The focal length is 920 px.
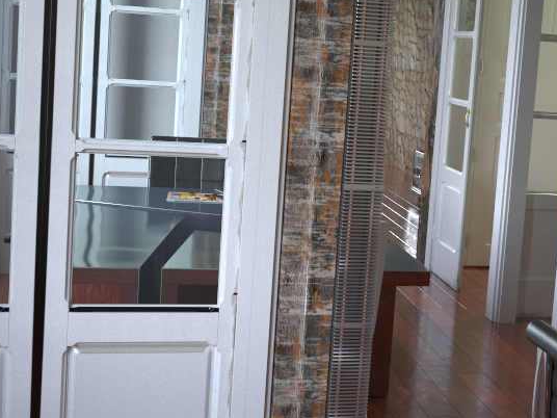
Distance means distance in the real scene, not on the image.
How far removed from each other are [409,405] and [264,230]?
5.39ft

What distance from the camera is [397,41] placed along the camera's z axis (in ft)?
37.8

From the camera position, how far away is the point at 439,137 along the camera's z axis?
19.9ft

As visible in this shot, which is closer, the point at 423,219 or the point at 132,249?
the point at 132,249

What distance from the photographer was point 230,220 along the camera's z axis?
8.39ft

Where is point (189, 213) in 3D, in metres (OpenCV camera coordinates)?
(-0.24, 0.01, 2.55)

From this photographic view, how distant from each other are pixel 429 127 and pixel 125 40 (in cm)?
418

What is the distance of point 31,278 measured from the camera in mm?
2508

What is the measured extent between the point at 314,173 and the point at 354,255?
0.26 m

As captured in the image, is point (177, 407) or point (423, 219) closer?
point (177, 407)

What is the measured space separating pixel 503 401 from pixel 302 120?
203 centimetres

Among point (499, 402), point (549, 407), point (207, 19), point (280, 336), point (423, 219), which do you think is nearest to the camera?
point (549, 407)

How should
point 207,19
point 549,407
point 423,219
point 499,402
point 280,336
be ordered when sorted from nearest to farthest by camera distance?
point 549,407 < point 207,19 < point 280,336 < point 499,402 < point 423,219

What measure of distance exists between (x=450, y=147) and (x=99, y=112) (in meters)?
3.81

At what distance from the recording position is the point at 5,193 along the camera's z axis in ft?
8.10

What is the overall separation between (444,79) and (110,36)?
12.8ft

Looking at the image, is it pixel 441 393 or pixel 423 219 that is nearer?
pixel 441 393

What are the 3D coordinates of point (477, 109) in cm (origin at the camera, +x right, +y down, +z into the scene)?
(136, -67, 617)

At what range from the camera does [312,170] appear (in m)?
2.54

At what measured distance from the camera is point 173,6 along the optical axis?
244 cm

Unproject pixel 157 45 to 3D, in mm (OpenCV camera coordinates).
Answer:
(-322, -436, 2455)

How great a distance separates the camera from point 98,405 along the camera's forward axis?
2.61 meters

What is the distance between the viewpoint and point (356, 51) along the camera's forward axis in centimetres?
247
